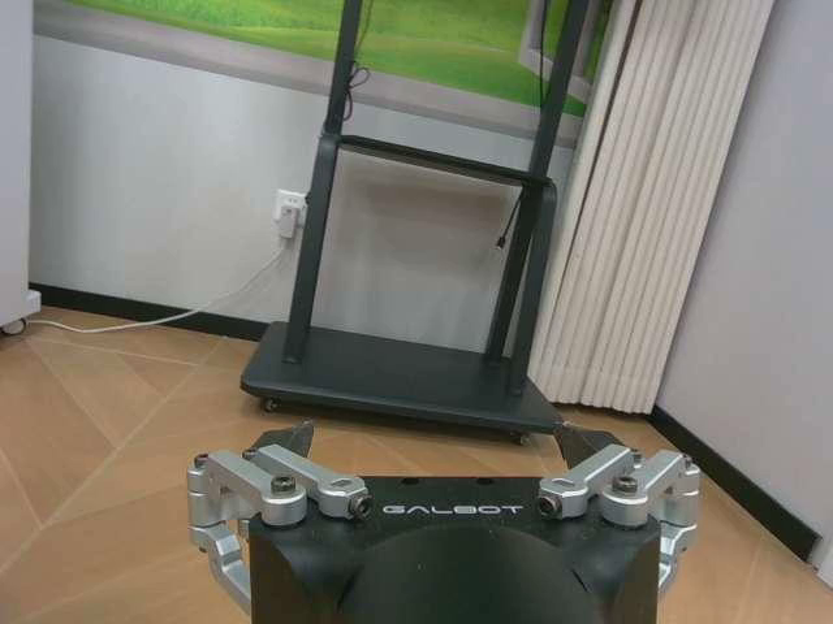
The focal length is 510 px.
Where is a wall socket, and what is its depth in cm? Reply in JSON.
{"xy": [290, 204], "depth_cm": 135.5}
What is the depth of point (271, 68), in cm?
127.9
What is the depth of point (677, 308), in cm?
134.7
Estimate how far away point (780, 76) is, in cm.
117.9
